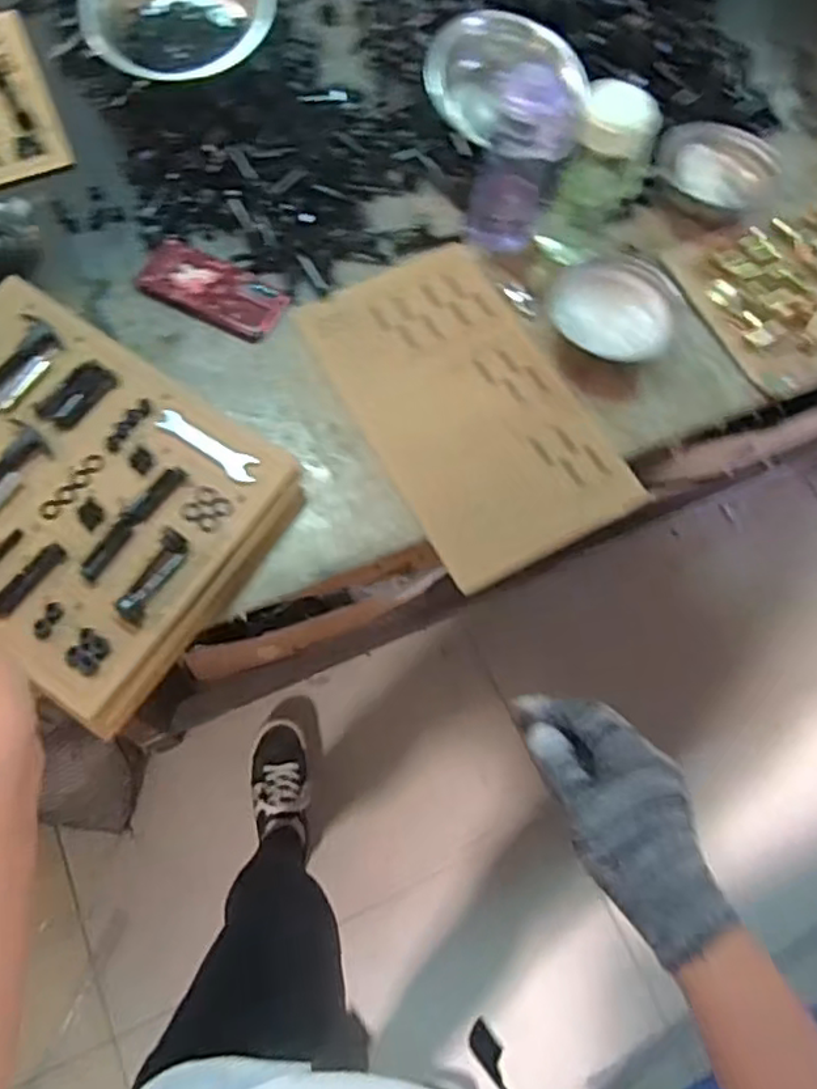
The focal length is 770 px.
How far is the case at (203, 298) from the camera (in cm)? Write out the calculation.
Opposite edges: (146, 260), (279, 321)
True span ≈ 17.3 cm
Span in the image = √((279 − 146)² + (321 − 260)²) = 146 px
Distance from the camera = focal length × true span ÷ span in the image = 770 × 17.3 ÷ 146 = 91.2 cm
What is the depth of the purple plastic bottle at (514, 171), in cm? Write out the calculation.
Opposite edges: (550, 66), (498, 255)
True span ≈ 21.8 cm
Span in the image = √((550 − 498)² + (255 − 66)²) = 196 px
Distance from the camera = focal length × true span ÷ span in the image = 770 × 21.8 ÷ 196 = 85.6 cm
